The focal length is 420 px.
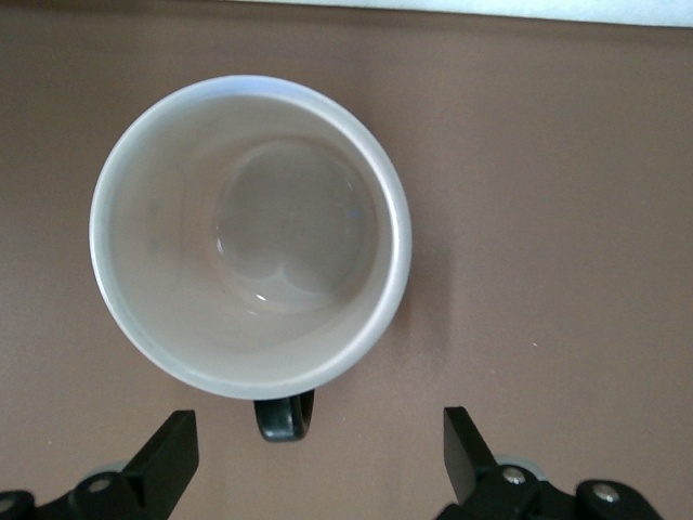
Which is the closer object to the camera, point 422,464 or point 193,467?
point 193,467

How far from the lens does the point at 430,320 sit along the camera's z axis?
21.3 cm

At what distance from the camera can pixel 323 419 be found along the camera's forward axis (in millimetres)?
220

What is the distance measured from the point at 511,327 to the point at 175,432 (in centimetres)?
16.2

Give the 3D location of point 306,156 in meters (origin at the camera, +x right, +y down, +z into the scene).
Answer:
(-0.020, -0.051, 0.203)

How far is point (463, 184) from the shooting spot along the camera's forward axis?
205 mm

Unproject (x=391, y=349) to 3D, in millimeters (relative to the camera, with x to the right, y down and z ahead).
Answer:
(22, 45, 215)

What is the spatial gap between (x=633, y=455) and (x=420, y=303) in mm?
143

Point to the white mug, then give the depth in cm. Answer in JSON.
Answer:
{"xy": [248, 233], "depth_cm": 20.8}

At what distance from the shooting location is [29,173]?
205 mm

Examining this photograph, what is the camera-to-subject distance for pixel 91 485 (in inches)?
3.98

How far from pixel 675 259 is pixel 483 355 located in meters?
0.108

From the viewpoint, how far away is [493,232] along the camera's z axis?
20.8cm

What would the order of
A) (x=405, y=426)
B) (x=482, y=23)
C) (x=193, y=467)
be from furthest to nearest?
(x=405, y=426)
(x=482, y=23)
(x=193, y=467)

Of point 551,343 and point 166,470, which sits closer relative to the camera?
point 166,470

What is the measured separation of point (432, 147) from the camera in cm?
20.3

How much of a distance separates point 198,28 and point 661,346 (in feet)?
0.916

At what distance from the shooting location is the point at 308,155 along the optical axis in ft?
0.666
